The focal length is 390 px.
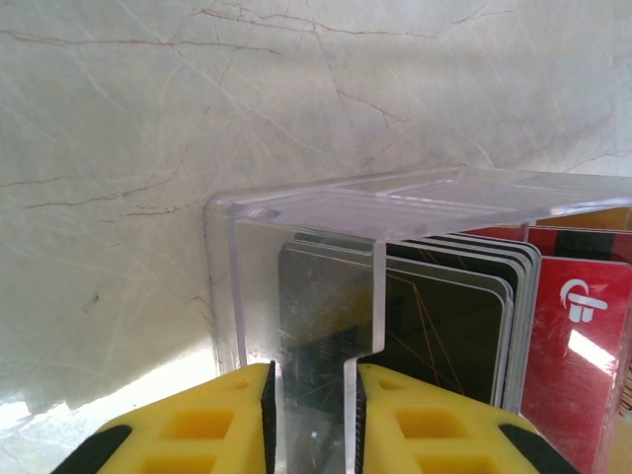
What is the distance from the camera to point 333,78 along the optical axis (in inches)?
4.17

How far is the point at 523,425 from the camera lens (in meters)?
0.062

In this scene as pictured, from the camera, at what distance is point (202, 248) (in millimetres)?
98

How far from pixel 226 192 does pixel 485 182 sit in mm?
92

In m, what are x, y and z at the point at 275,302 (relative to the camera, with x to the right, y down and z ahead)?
(-0.008, 0.015, 0.094)

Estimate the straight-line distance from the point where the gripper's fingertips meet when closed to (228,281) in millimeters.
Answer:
34

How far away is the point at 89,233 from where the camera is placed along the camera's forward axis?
0.276 feet

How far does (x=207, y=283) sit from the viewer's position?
0.101 m

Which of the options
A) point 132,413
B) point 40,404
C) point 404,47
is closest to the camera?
point 132,413

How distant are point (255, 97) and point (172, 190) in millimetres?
31

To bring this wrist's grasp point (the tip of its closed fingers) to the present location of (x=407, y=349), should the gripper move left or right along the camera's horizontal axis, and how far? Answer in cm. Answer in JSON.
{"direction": "right", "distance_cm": 2.1}

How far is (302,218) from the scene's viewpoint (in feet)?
0.287

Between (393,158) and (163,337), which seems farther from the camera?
(393,158)

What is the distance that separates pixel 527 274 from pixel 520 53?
102 millimetres

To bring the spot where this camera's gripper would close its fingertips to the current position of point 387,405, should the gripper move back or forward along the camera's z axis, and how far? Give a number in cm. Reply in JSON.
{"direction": "back", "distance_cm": 2.4}

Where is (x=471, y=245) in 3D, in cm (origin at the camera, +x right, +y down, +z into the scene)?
(3.7, 0.2, 8.8)

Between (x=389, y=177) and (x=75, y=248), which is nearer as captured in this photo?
(x=75, y=248)

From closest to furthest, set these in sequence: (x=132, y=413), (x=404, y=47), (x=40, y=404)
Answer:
(x=132, y=413) < (x=40, y=404) < (x=404, y=47)

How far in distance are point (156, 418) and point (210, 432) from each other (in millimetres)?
11

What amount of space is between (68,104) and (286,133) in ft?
0.162

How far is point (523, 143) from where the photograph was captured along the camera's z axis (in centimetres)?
15.6

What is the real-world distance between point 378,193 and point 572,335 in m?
0.060

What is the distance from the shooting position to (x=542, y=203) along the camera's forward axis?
0.101 meters

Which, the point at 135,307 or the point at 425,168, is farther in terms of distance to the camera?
the point at 425,168

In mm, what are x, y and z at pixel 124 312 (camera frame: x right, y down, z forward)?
(-44, 18, 92)

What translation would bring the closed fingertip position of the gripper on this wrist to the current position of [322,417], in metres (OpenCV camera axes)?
(0.002, 0.008, 0.000)

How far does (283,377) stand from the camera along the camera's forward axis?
0.316ft
